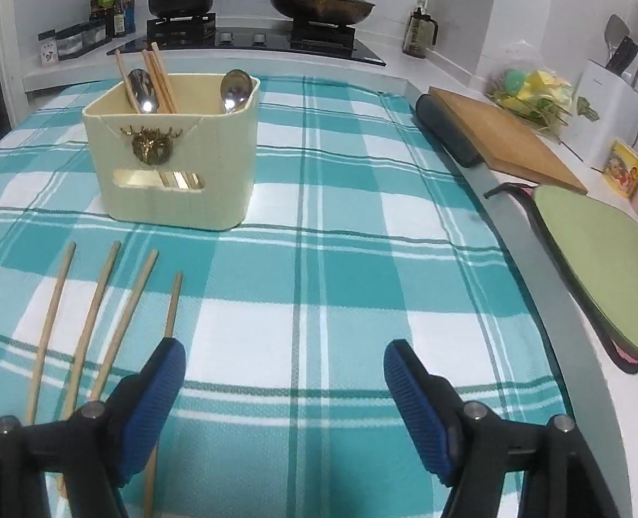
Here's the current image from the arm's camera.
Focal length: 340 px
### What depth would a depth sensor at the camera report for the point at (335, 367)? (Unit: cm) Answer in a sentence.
The point at (335, 367) sits about 24.3 cm away.

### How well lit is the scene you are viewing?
Brightly and evenly lit

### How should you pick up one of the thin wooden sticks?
Grip it gently near its middle

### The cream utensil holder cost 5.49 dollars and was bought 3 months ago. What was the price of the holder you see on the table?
The holder cost 5.49 dollars.

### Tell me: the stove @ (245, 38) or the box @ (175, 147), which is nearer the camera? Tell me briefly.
Looks like the box.

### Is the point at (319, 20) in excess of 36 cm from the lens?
Yep

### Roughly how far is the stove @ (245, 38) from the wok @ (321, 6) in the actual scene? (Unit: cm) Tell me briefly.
~23.9 cm

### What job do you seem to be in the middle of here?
Putting chopsticks into a utensil holder

